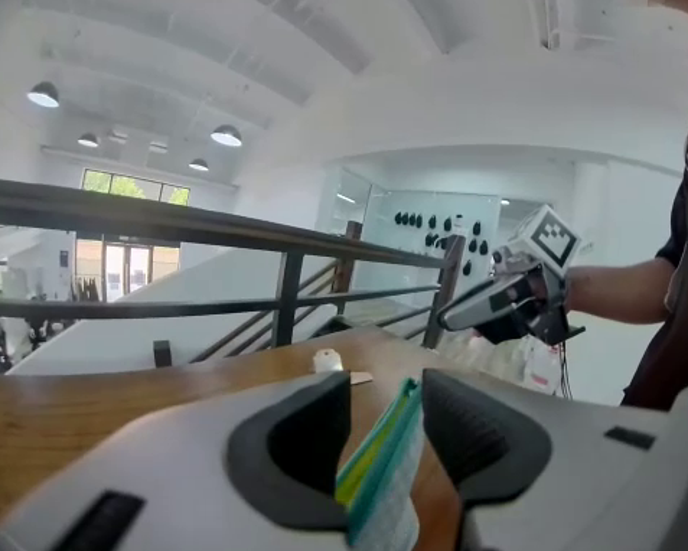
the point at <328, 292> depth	2.8 m
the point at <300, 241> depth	0.6 m
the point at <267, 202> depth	4.5 m
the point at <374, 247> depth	0.9 m
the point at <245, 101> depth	3.6 m
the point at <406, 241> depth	4.2 m
